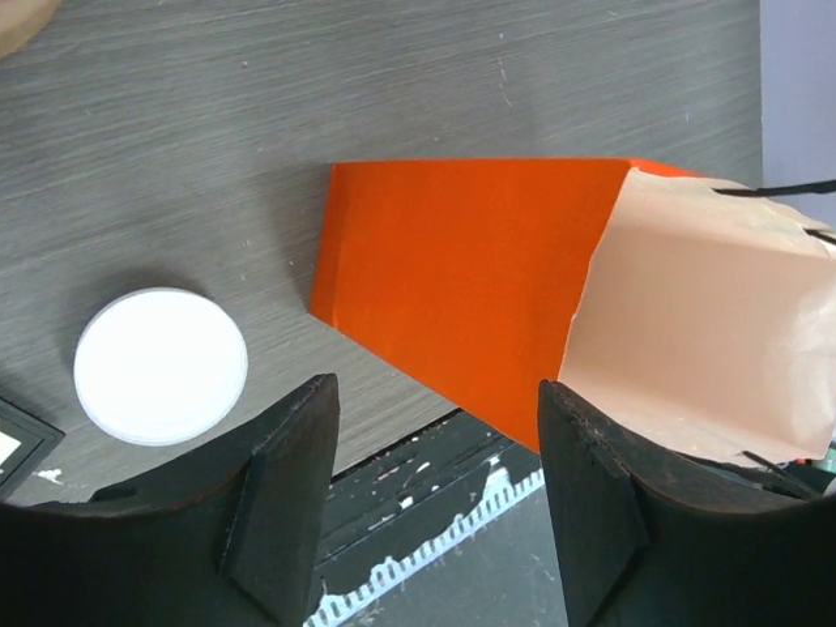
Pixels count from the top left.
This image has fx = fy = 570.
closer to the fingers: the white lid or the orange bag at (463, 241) The orange bag.
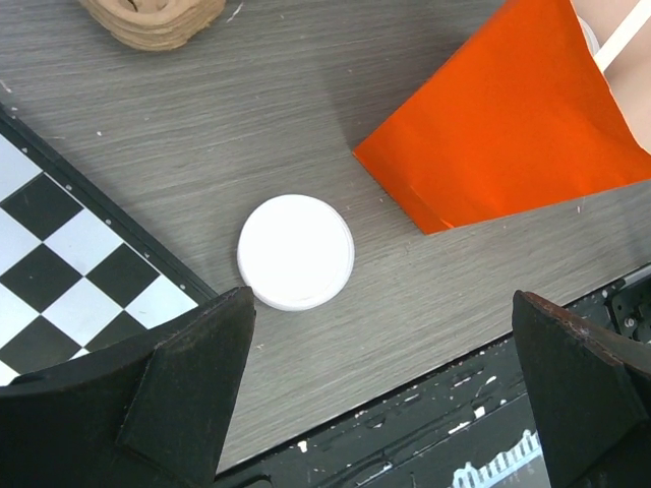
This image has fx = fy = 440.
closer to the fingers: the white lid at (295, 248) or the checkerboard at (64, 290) The white lid.
